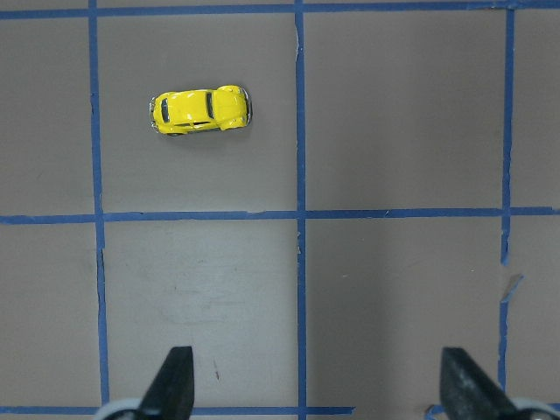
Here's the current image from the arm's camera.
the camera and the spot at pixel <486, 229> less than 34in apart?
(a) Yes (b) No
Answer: (a)
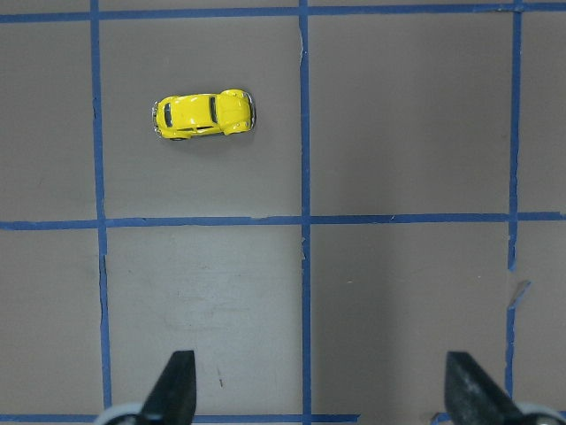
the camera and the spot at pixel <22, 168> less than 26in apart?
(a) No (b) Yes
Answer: (b)
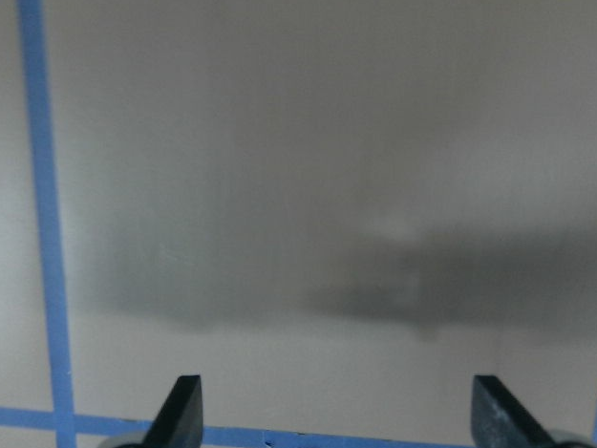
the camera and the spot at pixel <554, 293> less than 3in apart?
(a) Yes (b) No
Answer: (b)
